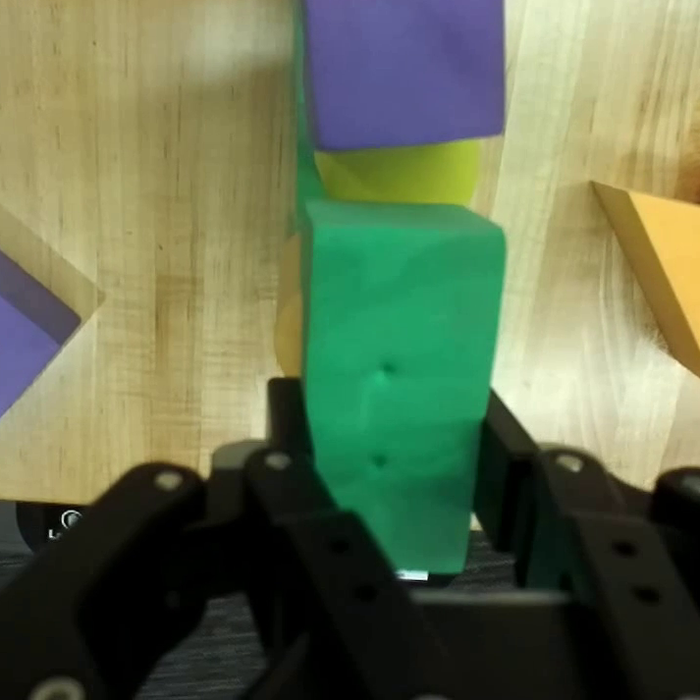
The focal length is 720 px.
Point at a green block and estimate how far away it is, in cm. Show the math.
Pixel: (401, 259)
Edge pixels: (305, 383), (488, 390)
Span in the image = sqrt((488 - 305)^2 + (390 - 383)^2) = 183 px
Physical span: about 3.7 cm
Depth = focal length * physical span / span in the image = 720 * 3.7 / 183 = 14.6 cm
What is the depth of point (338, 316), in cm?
14.3
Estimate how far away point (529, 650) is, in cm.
8.6
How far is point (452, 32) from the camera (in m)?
0.135
